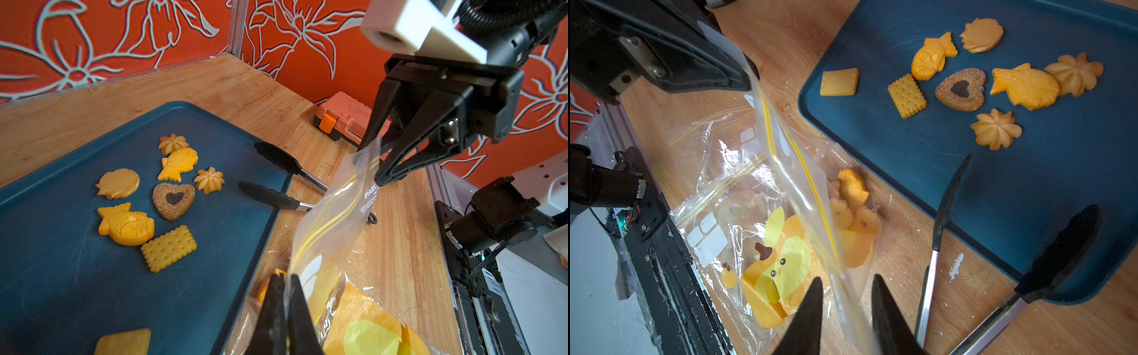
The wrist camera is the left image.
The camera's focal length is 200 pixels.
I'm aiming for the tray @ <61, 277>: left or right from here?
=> left
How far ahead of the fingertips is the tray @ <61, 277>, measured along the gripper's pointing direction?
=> approximately 0.059 meters
